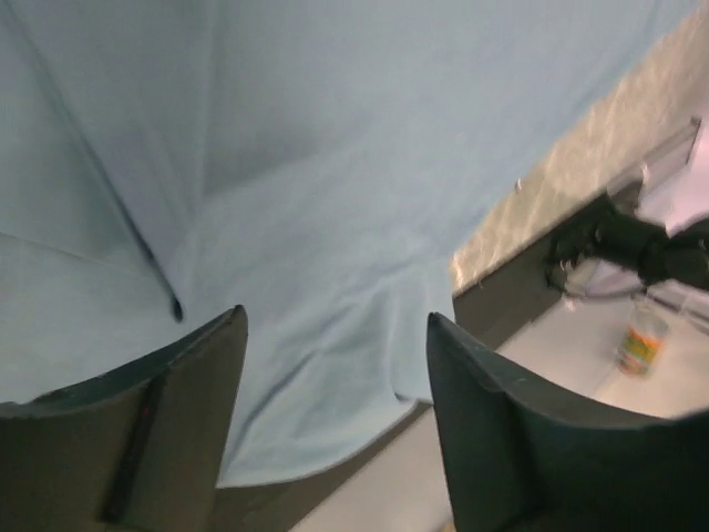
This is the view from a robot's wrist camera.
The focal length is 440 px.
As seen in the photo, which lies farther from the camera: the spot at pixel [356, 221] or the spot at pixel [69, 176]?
Looks like the spot at pixel [356, 221].

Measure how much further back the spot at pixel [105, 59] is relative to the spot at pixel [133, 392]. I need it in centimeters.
by 7.7 centimetres

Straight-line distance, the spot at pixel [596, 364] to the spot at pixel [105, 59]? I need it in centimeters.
I get 87.9 centimetres.

